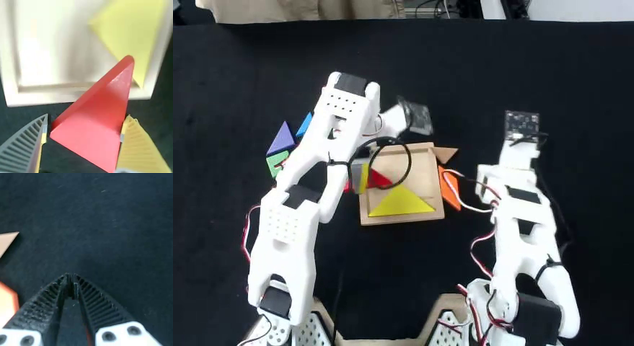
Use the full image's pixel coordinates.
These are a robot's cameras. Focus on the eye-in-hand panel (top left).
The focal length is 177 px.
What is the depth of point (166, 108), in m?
0.181
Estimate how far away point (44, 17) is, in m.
0.134
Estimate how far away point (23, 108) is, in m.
0.166
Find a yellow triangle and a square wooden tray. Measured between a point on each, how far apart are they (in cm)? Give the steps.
Yellow triangle: at (131, 27), depth ≈ 14.2 cm
Square wooden tray: at (7, 70), depth ≈ 14.9 cm
Gap across the image ≈ 10.6 cm
Depth gap = 14.9 - 14.2 = 0.7 cm
Total distance = √(gap across the image² + depth gap²) = √(10.6² + 0.7²) = 10.6 cm
